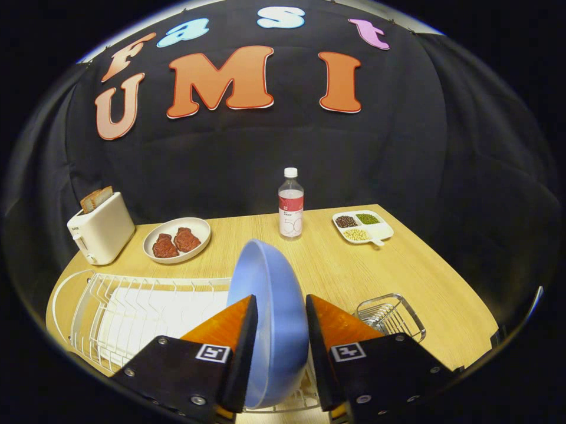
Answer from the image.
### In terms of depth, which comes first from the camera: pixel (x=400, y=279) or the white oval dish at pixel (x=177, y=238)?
That's pixel (x=400, y=279).

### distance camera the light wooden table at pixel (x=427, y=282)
28.7 cm, roughly.

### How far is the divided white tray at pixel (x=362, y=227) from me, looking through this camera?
The depth is 49.7 cm.

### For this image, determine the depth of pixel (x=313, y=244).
The depth is 46.1 cm.

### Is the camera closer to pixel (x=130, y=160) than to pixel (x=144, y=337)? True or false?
False.

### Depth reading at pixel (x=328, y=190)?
I'd estimate 65.8 cm.

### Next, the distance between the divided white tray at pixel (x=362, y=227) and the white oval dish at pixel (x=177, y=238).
Close to 50.2 cm.

